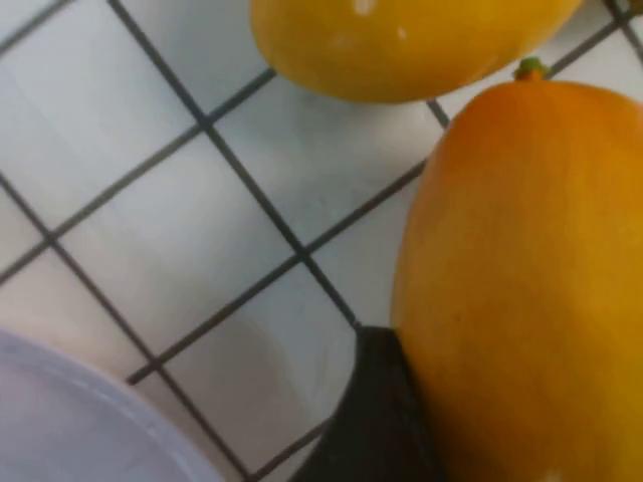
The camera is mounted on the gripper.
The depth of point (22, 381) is 6.0 in.
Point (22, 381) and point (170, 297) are 1.6 in apart.
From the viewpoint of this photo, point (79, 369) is 6.0 in away.
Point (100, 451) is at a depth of 6.2 in.
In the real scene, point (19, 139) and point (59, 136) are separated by 0.4 in, point to point.
